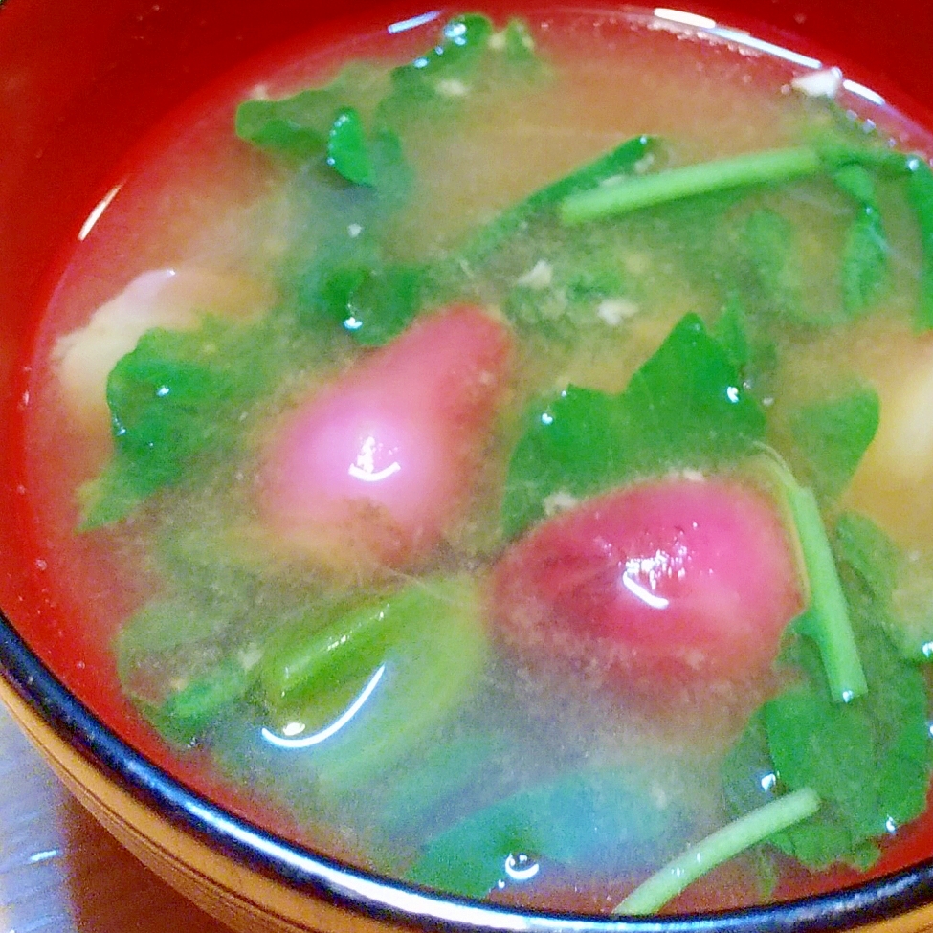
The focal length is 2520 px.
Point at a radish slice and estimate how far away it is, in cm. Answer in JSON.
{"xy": [655, 588], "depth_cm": 23.6}
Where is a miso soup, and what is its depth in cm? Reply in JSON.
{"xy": [573, 466], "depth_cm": 24.3}
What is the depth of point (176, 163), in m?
0.269
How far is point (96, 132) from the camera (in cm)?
26.0
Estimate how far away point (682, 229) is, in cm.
26.9
